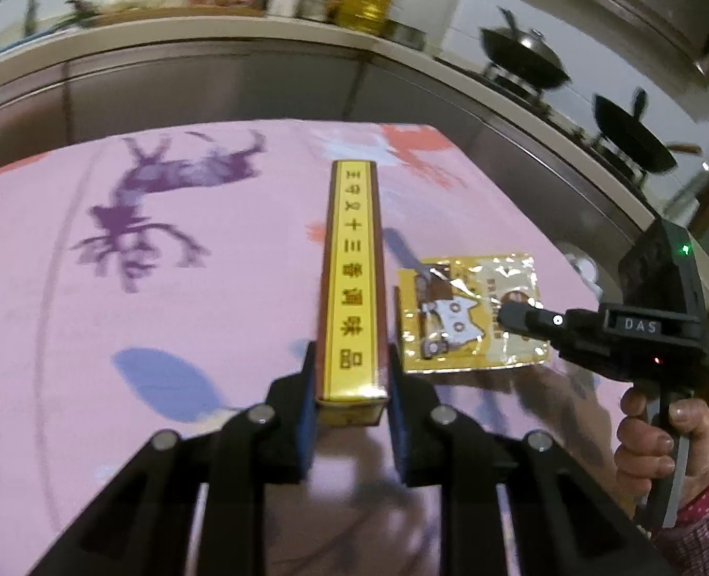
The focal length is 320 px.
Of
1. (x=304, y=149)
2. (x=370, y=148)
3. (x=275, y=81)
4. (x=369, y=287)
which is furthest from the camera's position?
(x=275, y=81)

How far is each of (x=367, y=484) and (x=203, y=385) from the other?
0.10 metres

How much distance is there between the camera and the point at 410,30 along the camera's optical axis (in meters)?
0.89

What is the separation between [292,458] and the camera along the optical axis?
2.78 inches

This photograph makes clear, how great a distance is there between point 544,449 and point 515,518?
21 mm

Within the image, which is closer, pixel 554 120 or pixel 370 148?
pixel 370 148

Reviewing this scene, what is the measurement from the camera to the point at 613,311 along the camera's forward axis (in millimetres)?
130

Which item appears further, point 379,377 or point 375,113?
point 375,113

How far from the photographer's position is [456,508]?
54 mm

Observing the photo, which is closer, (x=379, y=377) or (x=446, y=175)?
(x=379, y=377)

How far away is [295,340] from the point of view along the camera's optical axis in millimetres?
195

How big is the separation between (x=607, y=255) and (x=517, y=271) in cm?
60.4

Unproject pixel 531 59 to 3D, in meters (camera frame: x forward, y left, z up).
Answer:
(0.595, -0.481, 0.608)

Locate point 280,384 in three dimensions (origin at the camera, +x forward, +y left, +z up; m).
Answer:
(0.098, 0.024, -0.031)

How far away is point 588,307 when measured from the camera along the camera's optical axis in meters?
0.33

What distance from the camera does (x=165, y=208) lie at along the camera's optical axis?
22.7cm

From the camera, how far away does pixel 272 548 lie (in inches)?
4.49

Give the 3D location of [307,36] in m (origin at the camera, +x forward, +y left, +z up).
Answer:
(0.570, 0.107, 0.585)

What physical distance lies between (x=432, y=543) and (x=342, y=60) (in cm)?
95.6

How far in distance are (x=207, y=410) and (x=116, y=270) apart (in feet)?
0.40

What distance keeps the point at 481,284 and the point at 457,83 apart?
67.9cm

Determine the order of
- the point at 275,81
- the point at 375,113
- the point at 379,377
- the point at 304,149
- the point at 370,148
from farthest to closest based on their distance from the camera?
1. the point at 375,113
2. the point at 275,81
3. the point at 370,148
4. the point at 304,149
5. the point at 379,377

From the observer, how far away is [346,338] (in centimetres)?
11.7
